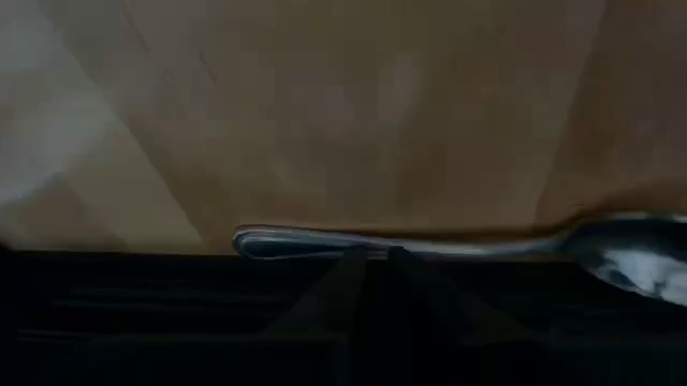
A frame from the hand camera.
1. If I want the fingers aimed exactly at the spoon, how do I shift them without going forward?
Shift it 2.8 inches right and 0.3 inches up.
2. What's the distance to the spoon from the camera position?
3.9 inches.
